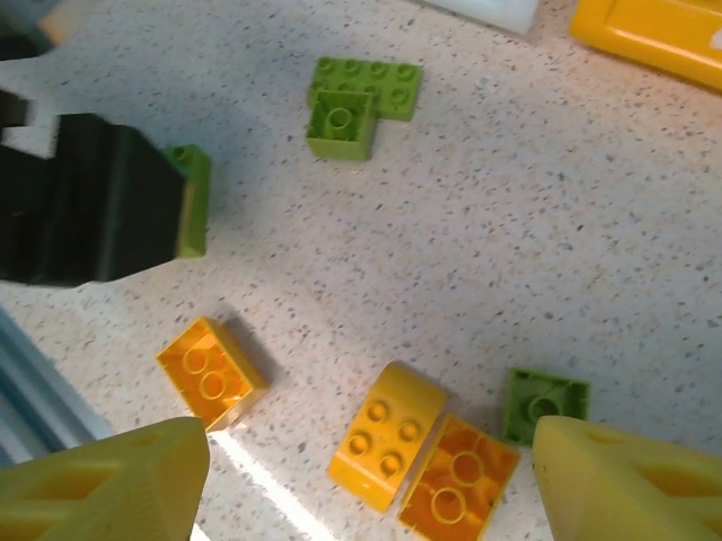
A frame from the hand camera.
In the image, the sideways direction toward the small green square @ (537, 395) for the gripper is right.
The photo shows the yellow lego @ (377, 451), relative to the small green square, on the left.
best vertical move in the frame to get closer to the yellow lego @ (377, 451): down
